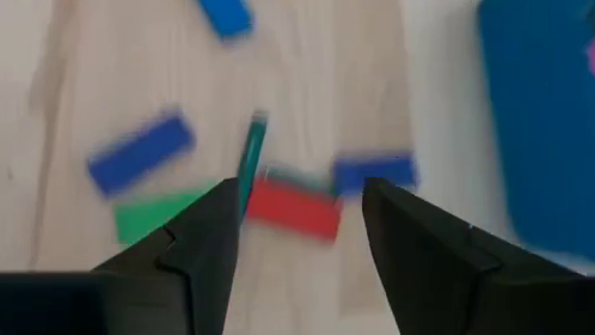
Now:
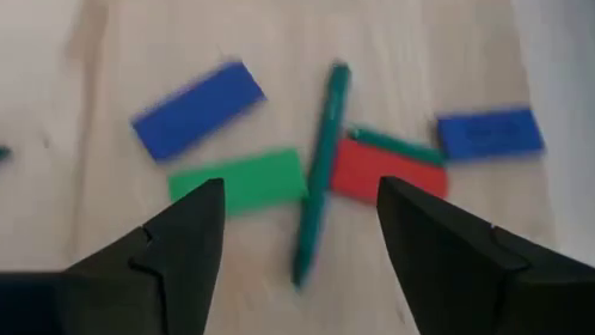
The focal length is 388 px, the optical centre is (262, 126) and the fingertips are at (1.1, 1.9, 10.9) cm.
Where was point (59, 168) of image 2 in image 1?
[22, 199]
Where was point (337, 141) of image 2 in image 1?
[254, 177]
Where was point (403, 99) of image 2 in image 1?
[310, 143]
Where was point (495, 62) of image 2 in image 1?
[387, 112]
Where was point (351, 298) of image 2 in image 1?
[260, 302]
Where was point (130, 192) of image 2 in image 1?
[83, 220]
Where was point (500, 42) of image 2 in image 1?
[392, 95]
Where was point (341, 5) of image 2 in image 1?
[265, 63]
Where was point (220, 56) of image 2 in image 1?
[161, 104]
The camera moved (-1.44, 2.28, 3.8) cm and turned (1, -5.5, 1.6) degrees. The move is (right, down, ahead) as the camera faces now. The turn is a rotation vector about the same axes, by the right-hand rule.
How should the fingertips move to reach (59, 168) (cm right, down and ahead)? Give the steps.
Match in image 1: (22, 199)
Lens distortion: small
With the camera's turn undone = (22, 199) rotated by (-1, 5.5, -1.6) degrees = (72, 208)
Disparity in y = 208 - 168 = 40 px
Pixels from centre = 208 - 126 = 82 px
Depth = (focal length × move down - pixels from centre × move ahead) / disparity = (388 × 2.28 - 82 × 3.8) / 40 = (884.64 - 311.6) / 40 = 573.04 / 40 = 14.3 cm
Right of the camera = (x - centre x) × depth / focal length = (59 - 262) × 14.3 / 388 = -7.5 cm
Down from the camera = (y - centre y) × depth / focal length = (168 - 126) × 14.3 / 388 = 1.5 cm
Offset = (right, down, depth) - fingertips = (-7.5, 1.5, 14.3) - (1.1, 1.9, 10.9) = (-8.6, -0.4, 3.4) cm
Is that point where the fingertips would close? no
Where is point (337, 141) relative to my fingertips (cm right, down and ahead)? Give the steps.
Match in image 1: (254, 177)
Lens distortion: small
With the camera's turn undone = (254, 177) rotated by (-1, 5.5, -1.6) degrees = (293, 184)
Disparity in x = 293 - 337 = -44 px
Pixels from centre = 293 - 262 = 31 px
Depth = (focal length × move right - pixels from centre × move ahead) / disparity = (388 × (-1.44) - 31 × 3.8) / (-44) = (-558.72 - 117.8) / (-44) = -676.52 / (-44) = 15.4 cm
Right of the camera = (x - centre x) × depth / focal length = (337 - 262) × 15.4 / 388 = 3.0 cm
Down from the camera = (y - centre y) × depth / focal length = (141 - 126) × 15.4 / 388 = 0.6 cm
Offset = (right, down, depth) - fingertips = (3.0, 0.6, 15.4) - (1.1, 1.9, 10.9) = (1.9, -1.3, 4.5) cm
Is that point where the fingertips would close? no
